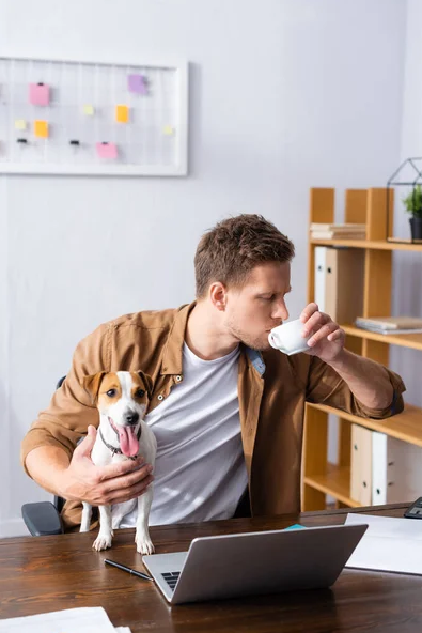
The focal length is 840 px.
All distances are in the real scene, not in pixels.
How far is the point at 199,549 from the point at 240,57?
2725mm

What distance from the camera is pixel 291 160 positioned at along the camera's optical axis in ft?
12.0

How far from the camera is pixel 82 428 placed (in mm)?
1825

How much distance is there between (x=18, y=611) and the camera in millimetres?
1237

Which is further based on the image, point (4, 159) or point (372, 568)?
point (4, 159)

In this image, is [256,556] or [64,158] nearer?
[256,556]

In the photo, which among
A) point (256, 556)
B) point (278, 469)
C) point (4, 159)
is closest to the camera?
point (256, 556)

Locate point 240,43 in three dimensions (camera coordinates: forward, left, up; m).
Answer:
(3.50, -0.12, 1.14)

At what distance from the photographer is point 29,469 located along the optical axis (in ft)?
5.70

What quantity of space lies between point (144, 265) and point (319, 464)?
1118mm

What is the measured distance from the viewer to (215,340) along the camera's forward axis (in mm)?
1928

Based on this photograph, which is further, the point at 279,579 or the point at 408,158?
the point at 408,158

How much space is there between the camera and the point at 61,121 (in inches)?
128

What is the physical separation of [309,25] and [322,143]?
0.50m

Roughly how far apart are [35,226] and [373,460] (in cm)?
157

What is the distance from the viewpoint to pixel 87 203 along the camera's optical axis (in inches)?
132

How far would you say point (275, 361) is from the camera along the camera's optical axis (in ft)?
6.51

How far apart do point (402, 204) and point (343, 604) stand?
2683mm

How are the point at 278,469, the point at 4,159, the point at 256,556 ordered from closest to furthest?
the point at 256,556 < the point at 278,469 < the point at 4,159

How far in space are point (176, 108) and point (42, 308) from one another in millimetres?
970

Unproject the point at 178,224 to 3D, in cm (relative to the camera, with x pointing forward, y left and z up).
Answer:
(348, 13, 38)

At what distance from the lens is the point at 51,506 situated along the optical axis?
1.84 m

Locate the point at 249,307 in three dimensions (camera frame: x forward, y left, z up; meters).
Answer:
(1.85, -0.08, 0.02)
